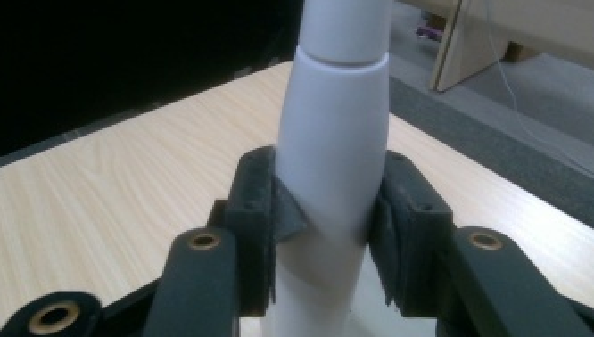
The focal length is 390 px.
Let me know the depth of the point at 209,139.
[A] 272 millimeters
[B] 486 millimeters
B
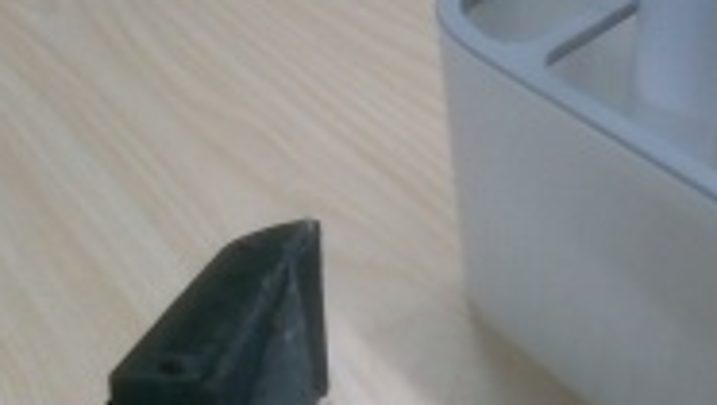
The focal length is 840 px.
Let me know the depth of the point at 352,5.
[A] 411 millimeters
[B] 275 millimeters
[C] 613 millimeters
A
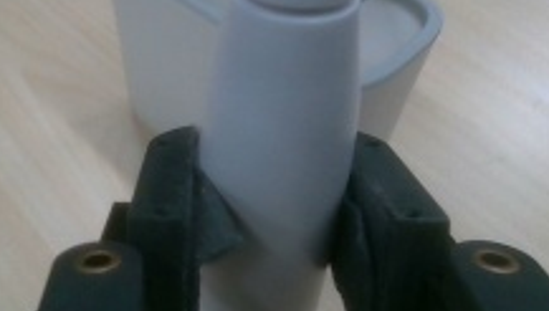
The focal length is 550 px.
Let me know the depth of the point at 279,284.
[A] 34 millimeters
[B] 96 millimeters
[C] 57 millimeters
B
